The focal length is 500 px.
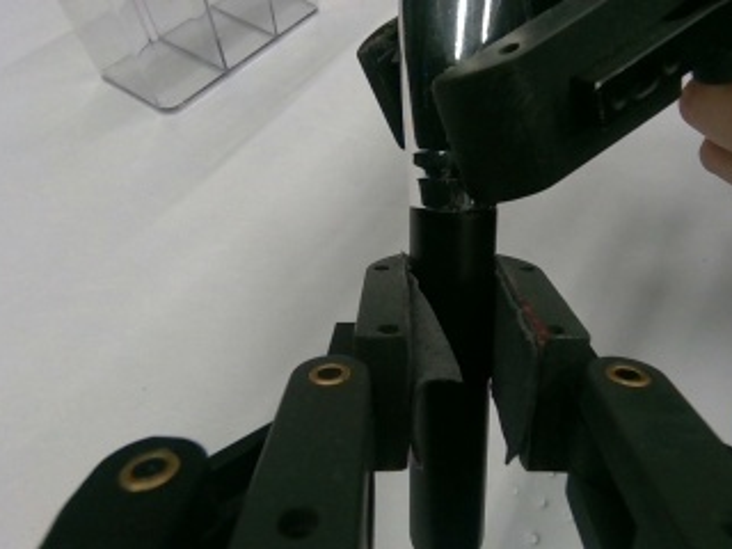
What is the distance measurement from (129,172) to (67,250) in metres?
0.048

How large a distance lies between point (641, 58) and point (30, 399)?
213 millimetres

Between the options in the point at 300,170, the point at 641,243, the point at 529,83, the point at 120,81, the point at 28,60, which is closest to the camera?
the point at 529,83

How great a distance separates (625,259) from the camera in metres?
0.211

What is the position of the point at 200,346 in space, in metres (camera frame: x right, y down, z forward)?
(-0.063, 0.028, 0.196)

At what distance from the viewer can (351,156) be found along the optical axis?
0.817 feet

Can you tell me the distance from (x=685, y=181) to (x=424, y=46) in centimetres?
21.6

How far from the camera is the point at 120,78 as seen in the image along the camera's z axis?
0.908ft

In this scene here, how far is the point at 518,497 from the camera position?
0.161 m

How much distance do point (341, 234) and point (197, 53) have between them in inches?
5.00

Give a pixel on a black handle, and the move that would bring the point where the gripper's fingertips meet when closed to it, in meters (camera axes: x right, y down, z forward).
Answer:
(449, 264), offset (-0.004, -0.009, -0.031)

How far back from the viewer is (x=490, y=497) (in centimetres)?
16.2

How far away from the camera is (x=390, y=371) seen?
7.0 cm

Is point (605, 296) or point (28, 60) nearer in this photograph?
point (605, 296)

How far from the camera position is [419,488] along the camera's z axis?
0.305 ft

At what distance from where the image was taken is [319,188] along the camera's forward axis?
0.238 m

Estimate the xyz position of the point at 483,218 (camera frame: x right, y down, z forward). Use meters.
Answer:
(0.019, -0.009, 0.080)

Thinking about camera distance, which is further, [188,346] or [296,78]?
[296,78]
